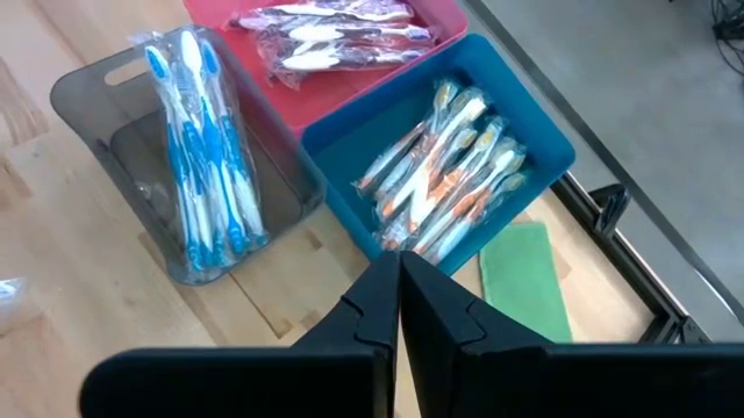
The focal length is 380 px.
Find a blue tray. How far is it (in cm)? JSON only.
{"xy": [347, 138], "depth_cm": 41.8}
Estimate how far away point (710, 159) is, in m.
1.857
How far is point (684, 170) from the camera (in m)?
1.794
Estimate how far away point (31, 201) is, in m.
0.328
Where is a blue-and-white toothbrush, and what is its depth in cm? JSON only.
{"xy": [247, 196], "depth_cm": 33.3}
